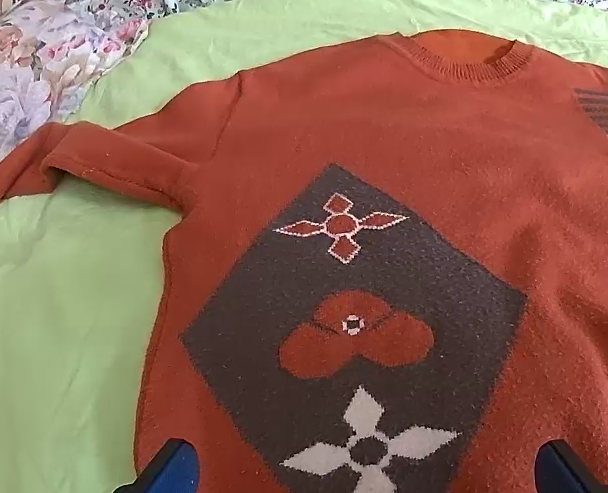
Question: please estimate depth for the sweater at (604, 292)
(Unit: millimeters) Number only. It may not be in the frame, in which case answer absent.
Answer: 177

Question: what depth is the green sheet at (21, 357) at
(Unit: millimeters) Number only. It may not be in the frame, in which case answer absent.
Answer: 227

